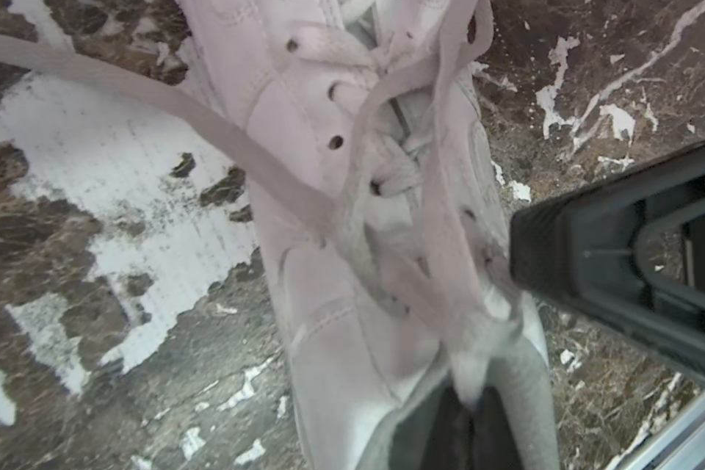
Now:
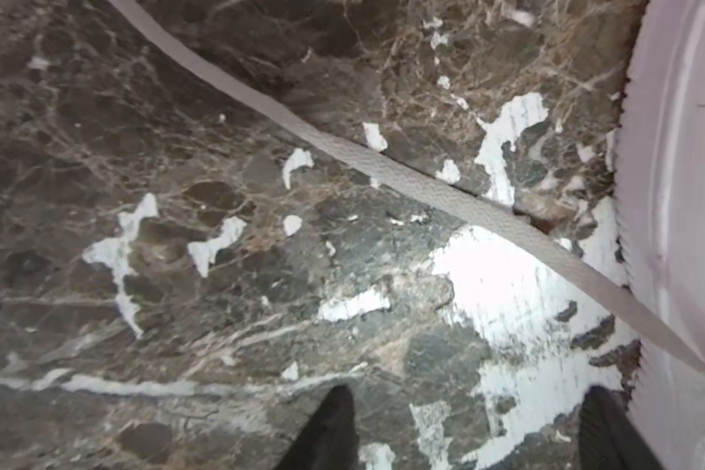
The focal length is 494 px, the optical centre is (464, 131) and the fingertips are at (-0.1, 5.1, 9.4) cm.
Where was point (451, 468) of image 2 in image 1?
[90, 374]
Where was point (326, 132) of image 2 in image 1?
out of view
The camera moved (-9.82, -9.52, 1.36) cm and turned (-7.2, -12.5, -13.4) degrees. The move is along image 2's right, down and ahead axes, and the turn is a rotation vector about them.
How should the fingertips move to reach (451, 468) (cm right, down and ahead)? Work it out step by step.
In image 1: (90, 374)
Lens distortion: small
Without the rotation = (90, 374) rotated by (7.2, 12.5, 13.4) degrees = (217, 211)
Disparity in y = 211 − 468 = -257 px
Pixels from centre = 211 − 131 = 80 px
Depth = (focal length × move down − pixels from centre × move ahead) / disparity = (494 × (-9.52) − 80 × 1.36) / (-257) = (-4702.88 − 108.8) / (-257) = -4811.68 / (-257) = 18.7 cm
Right of the camera ≈ -0.5 cm
Down from the camera ≈ 11.9 cm
From the fingertips = (right, down, depth) − fingertips = (-0.5, 11.9, 18.7) − (-0.1, 5.1, 9.4) = (-0.4, 6.8, 9.3) cm
Between the fingers? no
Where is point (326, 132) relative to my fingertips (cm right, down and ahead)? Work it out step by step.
In image 1: out of view, so can't triangulate
Depth ≈ 15.1 cm
Right of the camera = (x − centre x) × depth / focal length = (326 − 464) × 15.1 / 494 = -4.2 cm
Down from the camera = (y − centre y) × depth / focal length = (132 − 131) × 15.1 / 494 = 0.0 cm
From the fingertips = (right, down, depth) − fingertips = (-4.2, 0.0, 15.1) − (-0.1, 5.1, 9.4) = (-4.1, -5.1, 5.7) cm
Between the fingers? no
